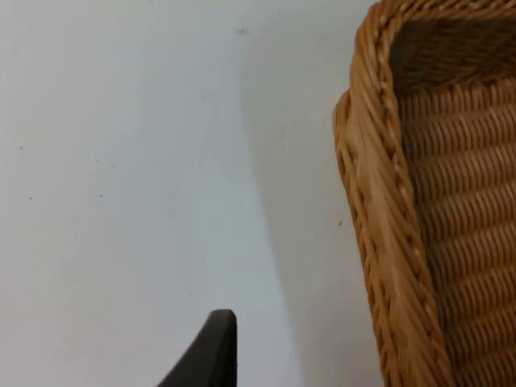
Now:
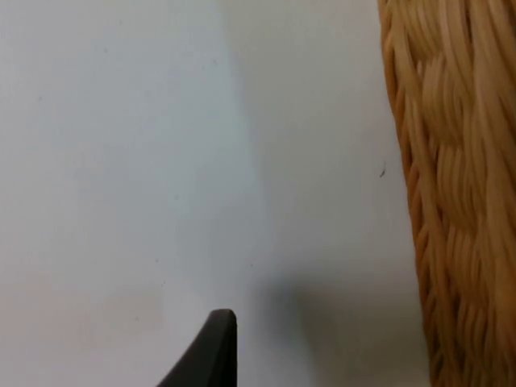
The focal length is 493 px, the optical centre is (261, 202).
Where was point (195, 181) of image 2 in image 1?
[233, 214]
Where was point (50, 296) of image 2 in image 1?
[148, 272]
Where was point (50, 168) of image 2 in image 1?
[156, 200]
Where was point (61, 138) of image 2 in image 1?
[163, 184]
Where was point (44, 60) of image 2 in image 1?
[159, 143]
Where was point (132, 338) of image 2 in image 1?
[191, 306]
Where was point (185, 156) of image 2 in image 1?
[228, 199]
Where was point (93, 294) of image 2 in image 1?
[172, 275]
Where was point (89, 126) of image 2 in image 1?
[178, 179]
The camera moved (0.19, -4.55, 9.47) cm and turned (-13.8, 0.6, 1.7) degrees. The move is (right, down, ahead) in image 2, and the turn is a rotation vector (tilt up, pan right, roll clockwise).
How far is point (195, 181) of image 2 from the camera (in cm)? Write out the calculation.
Match in image 1: (233, 214)
Lens distortion: small
Corrected for the turn = (233, 214) rotated by (13.8, -0.6, -1.7) degrees = (226, 94)
Disparity in y = 94 − 181 = -87 px
Pixels from centre = 94 − 202 = -108 px
Depth = (focal length × move down − pixels from centre × move ahead) / disparity = (493 × (-4.55) − (-108) × 9.47) / (-87) = (-2243.15 − (-1022.76)) / (-87) = -1220.39 / (-87) = 14.0 cm
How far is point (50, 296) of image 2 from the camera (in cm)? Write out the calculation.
Match in image 1: (148, 272)
Lens distortion: small
Corrected for the turn = (148, 272) rotated by (13.8, -0.6, -1.7) degrees = (144, 156)
Disparity in y = 156 − 296 = -140 px
Pixels from centre = 156 − 202 = -46 px
Depth = (focal length × move down − pixels from centre × move ahead) / disparity = (493 × (-4.55) − (-46) × 9.47) / (-140) = (-2243.15 − (-435.62)) / (-140) = -1807.53 / (-140) = 12.9 cm
